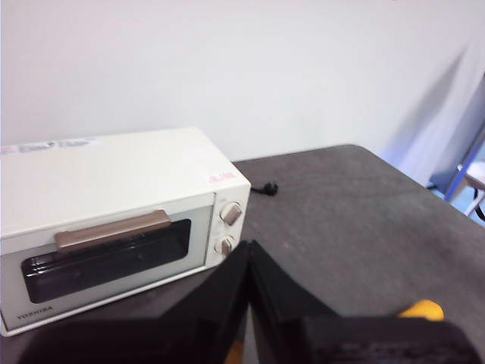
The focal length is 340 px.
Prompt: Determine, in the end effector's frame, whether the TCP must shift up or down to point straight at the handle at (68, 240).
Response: down

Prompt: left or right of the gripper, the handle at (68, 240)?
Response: left

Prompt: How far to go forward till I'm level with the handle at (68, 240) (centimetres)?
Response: 24.8 cm

